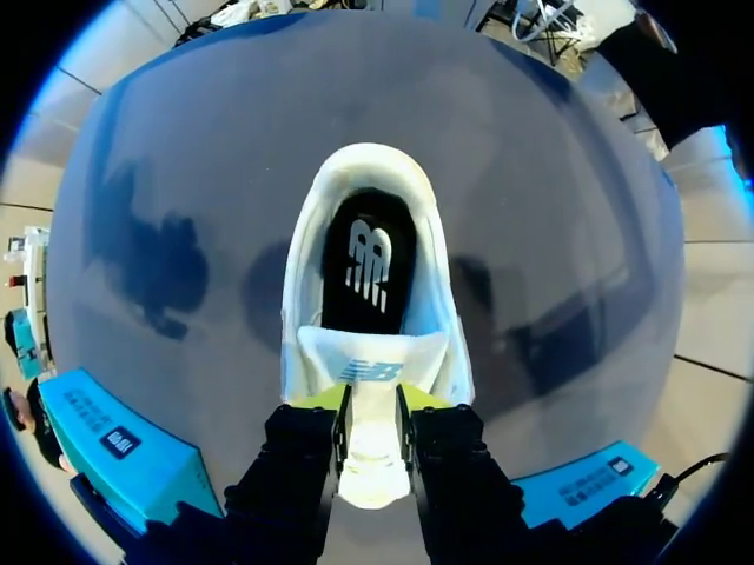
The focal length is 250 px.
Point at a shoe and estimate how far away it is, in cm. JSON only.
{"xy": [370, 318], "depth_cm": 17.0}
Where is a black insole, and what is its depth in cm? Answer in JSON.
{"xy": [370, 244], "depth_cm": 16.3}
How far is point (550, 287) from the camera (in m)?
0.217
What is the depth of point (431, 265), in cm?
12.8
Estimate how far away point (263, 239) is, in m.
0.203
